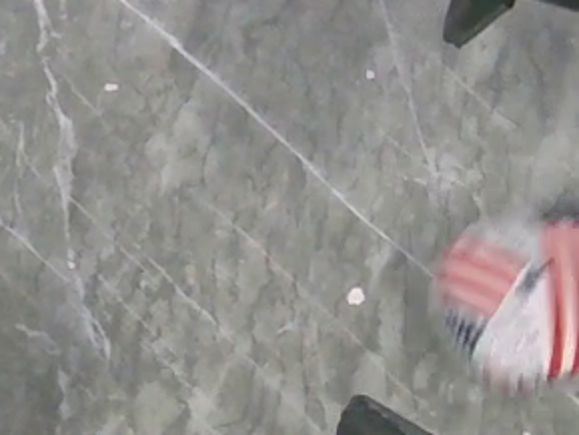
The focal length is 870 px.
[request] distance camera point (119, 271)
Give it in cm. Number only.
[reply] 33
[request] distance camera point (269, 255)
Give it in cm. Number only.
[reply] 34
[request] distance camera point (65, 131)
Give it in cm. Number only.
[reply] 35
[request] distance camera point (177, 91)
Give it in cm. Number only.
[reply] 36
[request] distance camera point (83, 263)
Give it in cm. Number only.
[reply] 33
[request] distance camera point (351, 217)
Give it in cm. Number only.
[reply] 36
